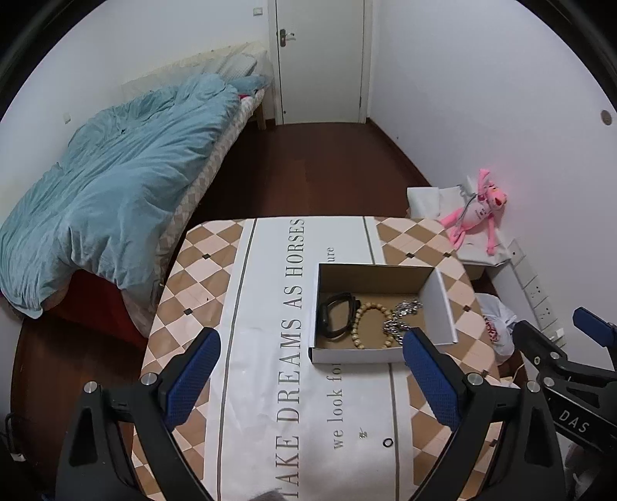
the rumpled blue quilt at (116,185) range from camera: 13.6 inches
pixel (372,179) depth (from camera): 55.4 inches
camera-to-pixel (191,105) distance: 35.0 inches
